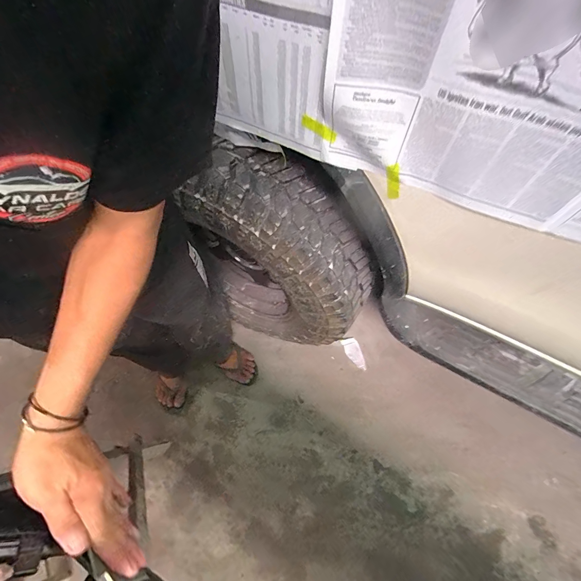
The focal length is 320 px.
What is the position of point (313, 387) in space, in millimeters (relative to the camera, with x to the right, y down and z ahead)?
(89, 367, 1200)

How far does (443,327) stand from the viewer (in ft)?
2.71

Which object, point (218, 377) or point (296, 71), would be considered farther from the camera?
point (218, 377)

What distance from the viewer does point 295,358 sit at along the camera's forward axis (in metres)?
1.25

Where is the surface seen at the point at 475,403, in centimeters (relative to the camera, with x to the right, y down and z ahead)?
(61.9, 37.7, 105.9)

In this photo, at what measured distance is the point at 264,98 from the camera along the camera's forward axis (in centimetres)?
41.8

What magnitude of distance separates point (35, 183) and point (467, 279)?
57.3cm

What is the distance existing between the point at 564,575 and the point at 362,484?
1.790 feet

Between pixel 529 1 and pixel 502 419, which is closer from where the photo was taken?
pixel 529 1

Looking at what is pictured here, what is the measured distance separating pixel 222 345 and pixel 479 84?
100.9 centimetres

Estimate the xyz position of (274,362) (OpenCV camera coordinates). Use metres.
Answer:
(-0.062, 0.286, 1.249)

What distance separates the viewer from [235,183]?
62.2 centimetres

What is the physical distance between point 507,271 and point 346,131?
0.33 metres

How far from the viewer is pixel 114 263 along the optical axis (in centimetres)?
33.4

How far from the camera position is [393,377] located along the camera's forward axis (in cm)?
115.5

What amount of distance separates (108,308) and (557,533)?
127.4 cm

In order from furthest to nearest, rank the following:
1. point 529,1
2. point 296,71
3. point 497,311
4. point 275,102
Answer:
point 497,311 > point 275,102 > point 296,71 > point 529,1

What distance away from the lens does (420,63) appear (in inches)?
12.16

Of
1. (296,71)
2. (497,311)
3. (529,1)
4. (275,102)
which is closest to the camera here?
(529,1)

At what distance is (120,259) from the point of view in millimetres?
336

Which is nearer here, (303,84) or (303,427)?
(303,84)

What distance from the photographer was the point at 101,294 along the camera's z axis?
1.104ft

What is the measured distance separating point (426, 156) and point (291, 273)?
1.243 feet
